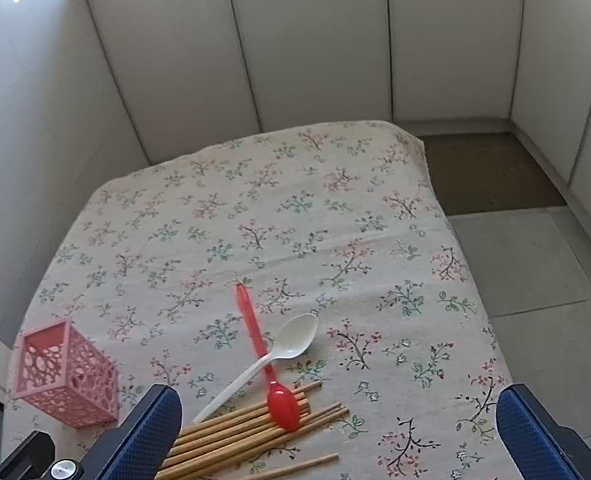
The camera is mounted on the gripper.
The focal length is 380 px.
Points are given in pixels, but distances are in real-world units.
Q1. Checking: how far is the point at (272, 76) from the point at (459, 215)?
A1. ~64.4 cm

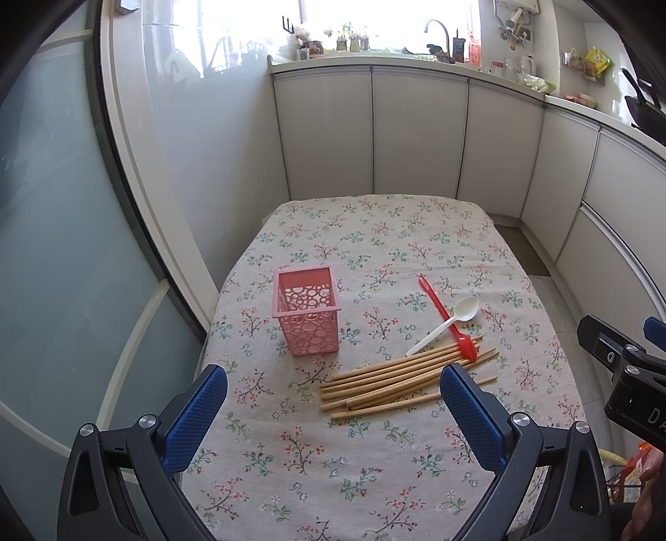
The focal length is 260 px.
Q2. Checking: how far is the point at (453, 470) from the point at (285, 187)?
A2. ~118.2 cm

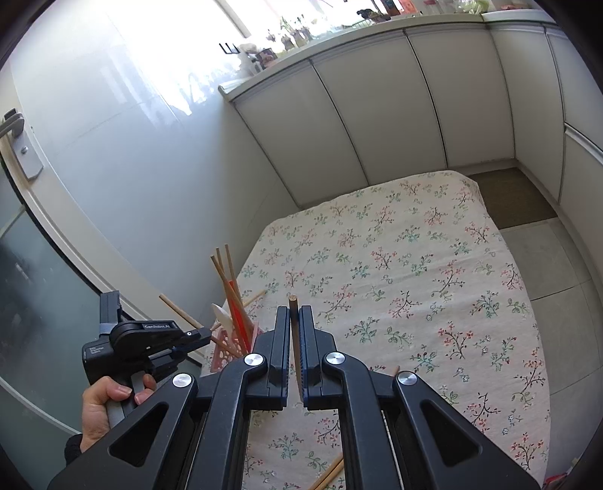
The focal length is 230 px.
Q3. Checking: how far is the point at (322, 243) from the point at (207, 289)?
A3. ~36.9 cm

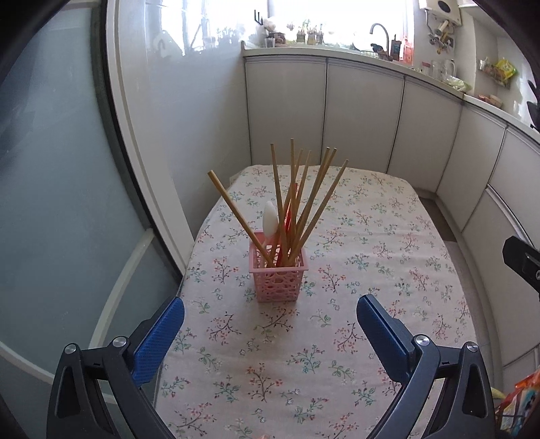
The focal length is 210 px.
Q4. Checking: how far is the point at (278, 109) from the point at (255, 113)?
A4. ~12.3 cm

